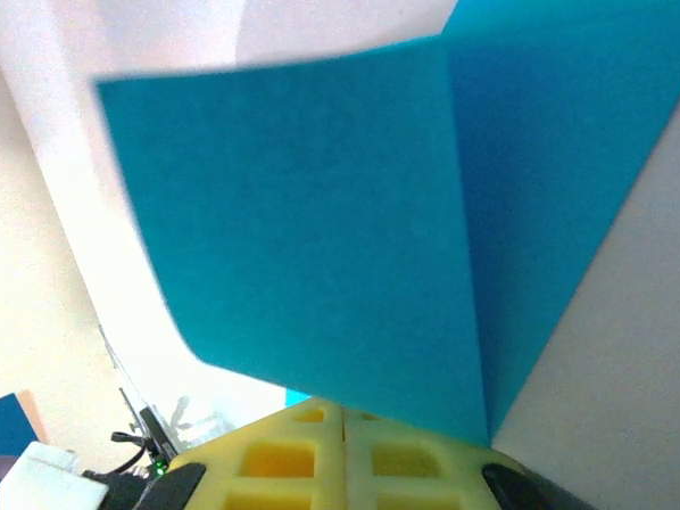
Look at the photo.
1. Which is at less depth: point (456, 402) or point (25, 269)? Use a full sentence.
The nearer to the camera, of point (456, 402) and point (25, 269), is point (456, 402).
2. What's the extra depth of point (13, 439) beyond the creased paper sheet seen at (318, 232) in centimetres? Use a full sentence.
Point (13, 439) is more remote from the camera than the creased paper sheet seen at (318, 232) by 55.4 centimetres.
3. Tell me the distance between the camera and point (116, 179). (Unit: centimetres) Tell me briefly.
The image puts point (116, 179) at a depth of 21.3 centimetres.
4. Kindly provide the distance between the creased paper sheet seen at (318, 232) and point (456, 402). (Unit: centimetres) Use a full sentence.
Point (456, 402) lies at a distance from the creased paper sheet seen at (318, 232) of about 3.3 centimetres.
5. What's the distance to point (334, 418) from the camera position in centimetres? Tell me briefly.
Looking through the camera, point (334, 418) is about 7.8 centimetres away.
6. Is the gap between the camera and point (363, 478) smaller than 2.6 centimetres?
no
7. Depth estimate for point (447, 447), please. (Unit: centimetres) Tell me briefly.
The camera sees point (447, 447) at a depth of 6.9 centimetres.
